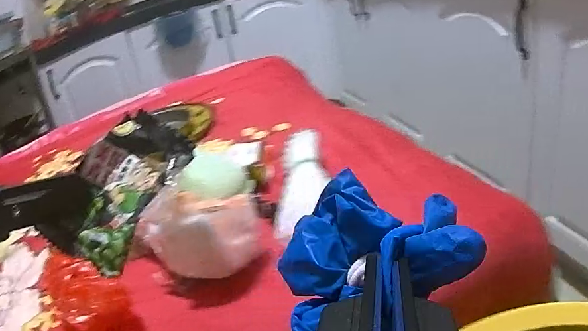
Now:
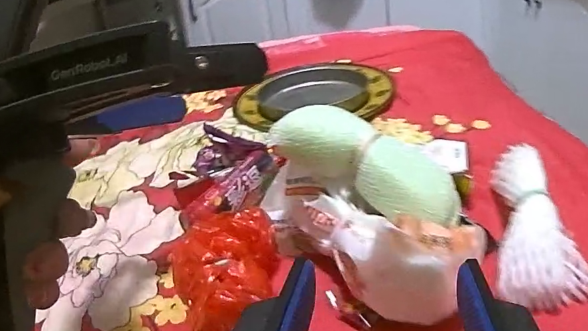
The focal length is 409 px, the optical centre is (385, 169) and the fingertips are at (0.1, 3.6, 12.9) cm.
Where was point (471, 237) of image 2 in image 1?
[242, 202]
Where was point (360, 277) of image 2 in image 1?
[164, 252]
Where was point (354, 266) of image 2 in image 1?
[162, 245]
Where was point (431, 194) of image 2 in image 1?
[214, 179]
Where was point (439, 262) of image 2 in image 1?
[209, 221]
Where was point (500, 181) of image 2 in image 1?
[284, 163]
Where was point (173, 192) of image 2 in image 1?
[45, 236]
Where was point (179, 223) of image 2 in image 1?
[53, 257]
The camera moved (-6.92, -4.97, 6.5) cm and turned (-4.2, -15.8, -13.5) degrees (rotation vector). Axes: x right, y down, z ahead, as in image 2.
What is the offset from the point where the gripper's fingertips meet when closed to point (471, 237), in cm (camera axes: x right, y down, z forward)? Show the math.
In image 1: (242, 202)
Lens distortion: too large to triangulate
Depth by eye ≈ 21.3 cm
Right of the camera ≈ 4.6 cm
Down from the camera ≈ 3.7 cm
From the fingertips = (right, down, depth) − fingertips = (4.6, 3.7, 21.3) − (0.1, 3.6, 12.9) = (4.5, 0.1, 8.4) cm
Would the fingertips close on that exact spot? no
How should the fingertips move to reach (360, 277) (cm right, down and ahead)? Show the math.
In image 1: (164, 252)
Lens distortion: noticeable, but triangulation still works here
Without the rotation = (164, 252) rotated by (4.2, 15.8, 13.5) degrees = (286, 179)
Parallax in y = 179 − 277 = -98 px
Pixels from centre = 179 − 169 = 10 px
Depth = (focal length × move down − pixels from centre × move ahead) ÷ parallax = (409 × (-4.97) − 10 × 6.5) ÷ (-98) = (-2032.73 − 65) ÷ (-98) = -2097.73 ÷ (-98) = 21.4 cm
Right of the camera = (x − centre x) × depth ÷ focal length = (360 − 385) × 21.4 ÷ 409 = -1.3 cm
Down from the camera = (y − centre y) × depth ÷ focal length = (277 − 169) × 21.4 ÷ 409 = 5.7 cm
From the fingertips = (right, down, depth) − fingertips = (-1.3, 5.7, 21.4) − (0.1, 3.6, 12.9) = (-1.4, 2.1, 8.5) cm
Would the fingertips close on that exact spot? no
